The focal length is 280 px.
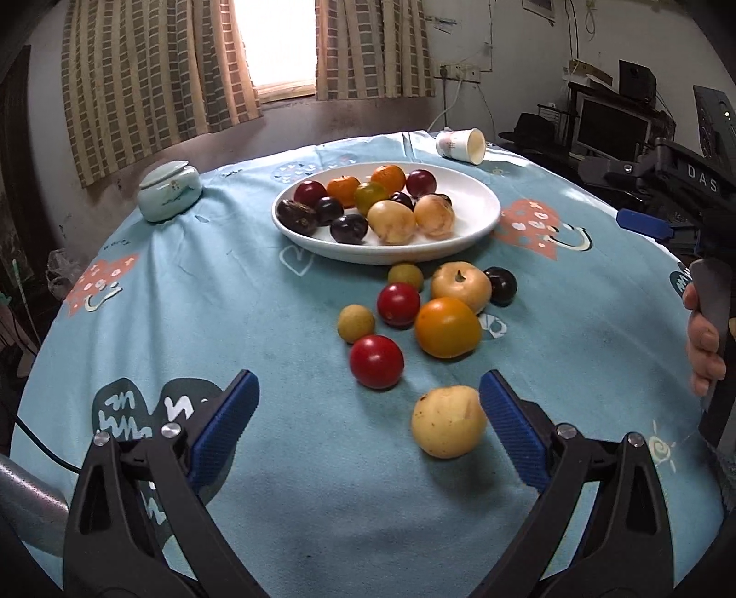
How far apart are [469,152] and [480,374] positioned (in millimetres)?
442

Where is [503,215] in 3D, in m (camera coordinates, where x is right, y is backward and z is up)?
(0.170, -0.316, 0.094)

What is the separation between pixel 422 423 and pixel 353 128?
1171 millimetres

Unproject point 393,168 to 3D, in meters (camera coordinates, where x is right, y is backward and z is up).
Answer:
(0.033, -0.338, 0.157)

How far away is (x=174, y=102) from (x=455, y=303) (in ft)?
3.640

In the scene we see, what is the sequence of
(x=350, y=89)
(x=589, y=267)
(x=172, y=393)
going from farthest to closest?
(x=350, y=89), (x=589, y=267), (x=172, y=393)

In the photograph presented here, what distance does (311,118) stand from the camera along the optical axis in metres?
0.957

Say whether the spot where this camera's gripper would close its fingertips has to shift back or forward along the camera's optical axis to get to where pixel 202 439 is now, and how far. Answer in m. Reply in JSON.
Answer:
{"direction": "back", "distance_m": 0.067}

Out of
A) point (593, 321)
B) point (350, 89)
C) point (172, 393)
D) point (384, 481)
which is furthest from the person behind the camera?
point (350, 89)

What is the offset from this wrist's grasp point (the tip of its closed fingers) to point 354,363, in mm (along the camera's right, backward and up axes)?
(-7, -29, -7)

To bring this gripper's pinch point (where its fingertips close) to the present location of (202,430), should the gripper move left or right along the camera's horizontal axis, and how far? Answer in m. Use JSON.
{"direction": "left", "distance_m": 0.049}

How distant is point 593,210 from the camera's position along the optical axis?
315mm

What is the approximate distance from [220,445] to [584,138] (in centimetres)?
174.7

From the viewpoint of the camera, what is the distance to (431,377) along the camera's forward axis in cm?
16.7

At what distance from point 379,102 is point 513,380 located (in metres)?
1.173

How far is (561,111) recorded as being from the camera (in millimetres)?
958

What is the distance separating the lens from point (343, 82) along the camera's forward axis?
820 millimetres

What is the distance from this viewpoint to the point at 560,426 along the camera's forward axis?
0.210 ft

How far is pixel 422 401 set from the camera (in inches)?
5.08

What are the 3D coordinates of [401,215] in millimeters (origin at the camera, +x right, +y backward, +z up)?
(31, -251, 70)

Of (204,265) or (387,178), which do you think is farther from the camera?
(387,178)

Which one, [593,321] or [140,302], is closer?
[593,321]

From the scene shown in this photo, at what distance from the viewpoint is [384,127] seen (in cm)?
105.5

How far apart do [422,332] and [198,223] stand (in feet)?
1.206

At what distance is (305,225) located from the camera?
269 millimetres

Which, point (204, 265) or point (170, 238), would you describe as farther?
point (170, 238)

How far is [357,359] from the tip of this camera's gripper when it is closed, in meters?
0.028
